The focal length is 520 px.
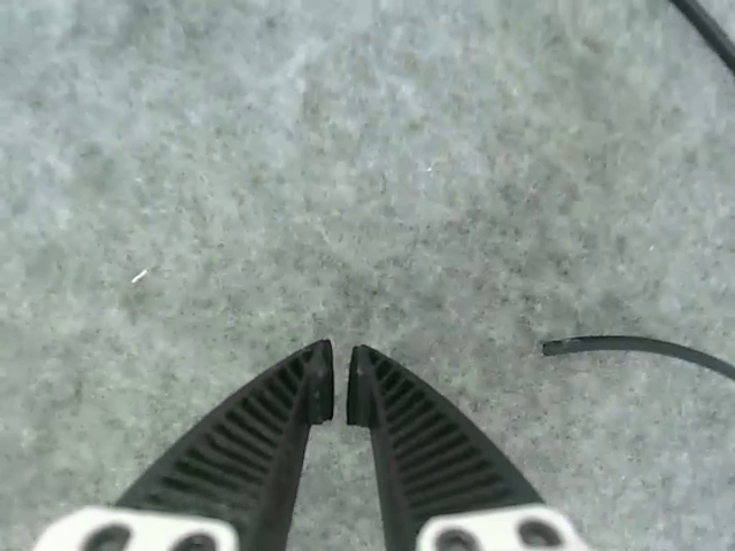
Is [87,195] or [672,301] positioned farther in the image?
[672,301]

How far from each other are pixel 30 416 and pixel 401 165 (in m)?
0.113

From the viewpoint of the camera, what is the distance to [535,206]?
0.149 meters

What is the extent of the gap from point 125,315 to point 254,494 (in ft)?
0.226

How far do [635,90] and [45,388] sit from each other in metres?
0.179

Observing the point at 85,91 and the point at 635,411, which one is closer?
the point at 85,91

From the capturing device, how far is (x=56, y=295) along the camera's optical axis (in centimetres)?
12.8

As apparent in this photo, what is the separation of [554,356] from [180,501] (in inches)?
4.40

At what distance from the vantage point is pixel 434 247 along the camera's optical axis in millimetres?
145

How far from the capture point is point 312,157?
13.7 centimetres

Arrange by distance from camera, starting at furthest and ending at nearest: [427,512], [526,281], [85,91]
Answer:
[526,281], [85,91], [427,512]

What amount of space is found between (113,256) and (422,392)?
0.083 m

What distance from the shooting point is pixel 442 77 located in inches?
5.59

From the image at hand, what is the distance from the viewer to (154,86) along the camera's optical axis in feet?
0.424

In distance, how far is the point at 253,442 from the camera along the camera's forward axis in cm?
9.3

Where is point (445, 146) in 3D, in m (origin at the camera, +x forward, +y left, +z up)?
(0.143, -0.023, 0.034)

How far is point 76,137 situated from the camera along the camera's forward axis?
0.417 ft

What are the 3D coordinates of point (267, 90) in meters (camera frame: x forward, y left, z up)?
(0.134, 0.025, 0.046)

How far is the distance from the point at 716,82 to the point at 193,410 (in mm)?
179

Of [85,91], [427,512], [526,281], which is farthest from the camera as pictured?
[526,281]

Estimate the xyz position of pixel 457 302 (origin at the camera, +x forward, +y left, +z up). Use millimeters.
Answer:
(147, -27, -9)

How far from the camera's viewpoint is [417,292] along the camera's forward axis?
14.4 centimetres

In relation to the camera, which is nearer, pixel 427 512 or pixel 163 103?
pixel 427 512
